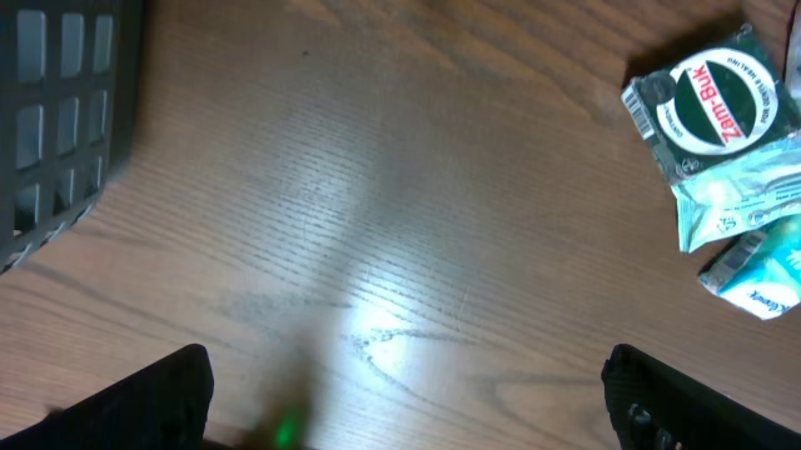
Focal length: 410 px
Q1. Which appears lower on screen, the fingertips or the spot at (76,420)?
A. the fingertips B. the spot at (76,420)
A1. B.

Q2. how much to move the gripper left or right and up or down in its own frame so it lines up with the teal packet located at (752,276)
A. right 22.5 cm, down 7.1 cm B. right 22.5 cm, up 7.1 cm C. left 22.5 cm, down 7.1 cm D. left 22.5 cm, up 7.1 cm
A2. A.

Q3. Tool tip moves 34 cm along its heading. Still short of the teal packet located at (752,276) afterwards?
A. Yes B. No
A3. B.

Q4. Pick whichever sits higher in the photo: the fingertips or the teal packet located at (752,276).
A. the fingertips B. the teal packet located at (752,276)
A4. B.

